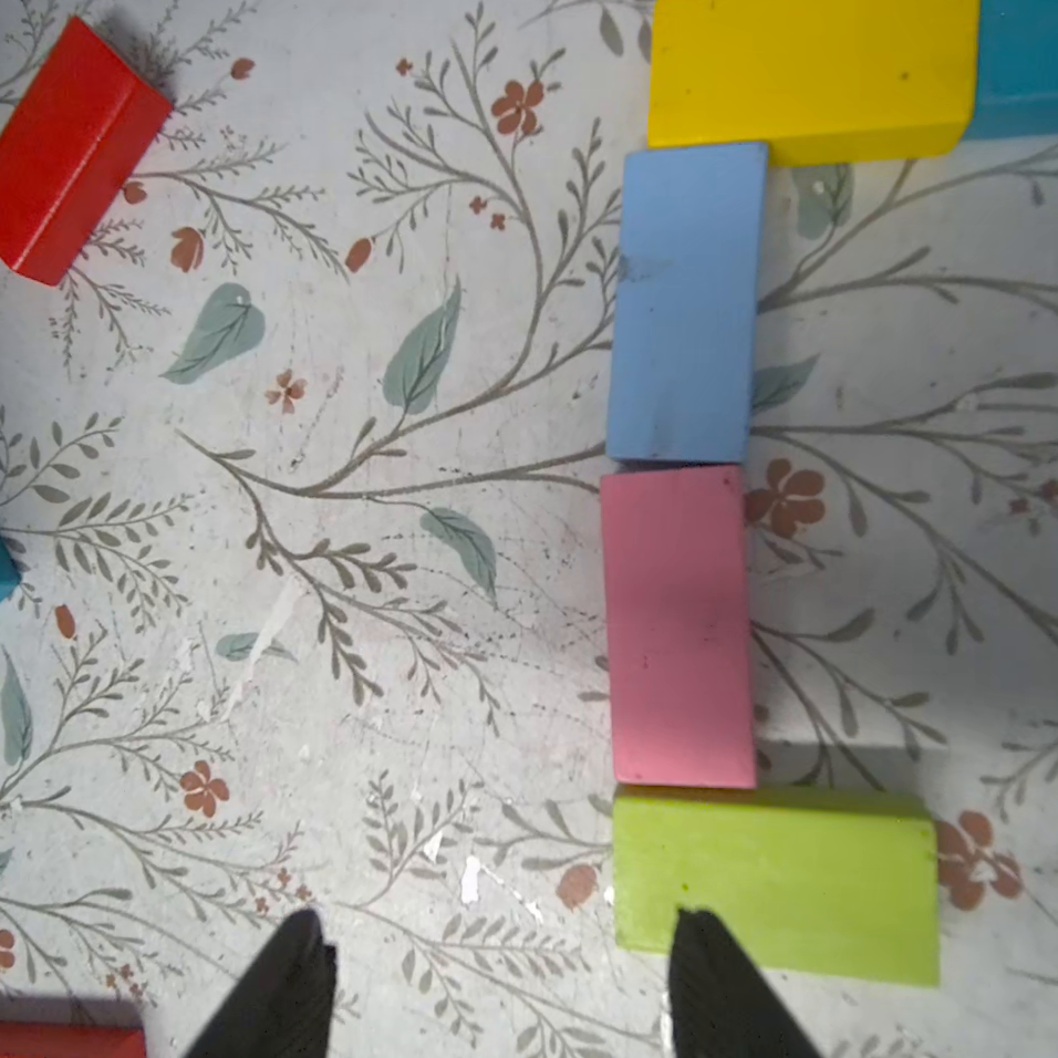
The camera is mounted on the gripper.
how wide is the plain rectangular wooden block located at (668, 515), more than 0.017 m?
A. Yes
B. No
A
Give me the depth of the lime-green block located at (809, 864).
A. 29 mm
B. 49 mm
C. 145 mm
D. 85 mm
C
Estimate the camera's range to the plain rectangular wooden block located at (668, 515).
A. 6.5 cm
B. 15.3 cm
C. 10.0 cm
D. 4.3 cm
B
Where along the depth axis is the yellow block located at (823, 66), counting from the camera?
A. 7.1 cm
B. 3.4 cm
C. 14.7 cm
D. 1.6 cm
C
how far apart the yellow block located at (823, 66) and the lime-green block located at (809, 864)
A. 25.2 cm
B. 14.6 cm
B
